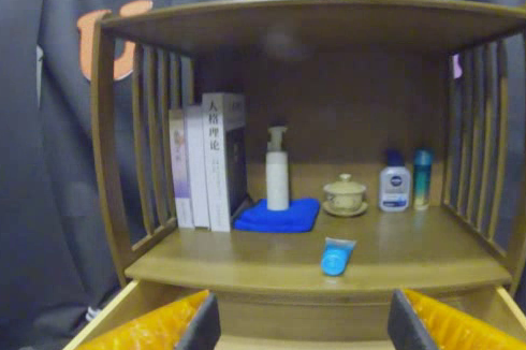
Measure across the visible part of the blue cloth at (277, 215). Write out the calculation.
True size ≈ 14.2 cm
Edges: (239, 215), (317, 215)
Apparent size = 317 − 239 = 78 px
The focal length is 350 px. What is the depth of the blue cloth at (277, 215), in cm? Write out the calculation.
Depth = focal length × true size ÷ apparent size = 350 × 14.2 ÷ 78 = 63.7 cm
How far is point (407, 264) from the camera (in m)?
0.46
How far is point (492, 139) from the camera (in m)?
0.51
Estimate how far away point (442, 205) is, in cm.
70.6
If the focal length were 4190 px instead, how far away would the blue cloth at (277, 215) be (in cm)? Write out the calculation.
Depth = focal length × true size ÷ apparent size = 4190 × 14.2 ÷ 78 = 762.8 cm
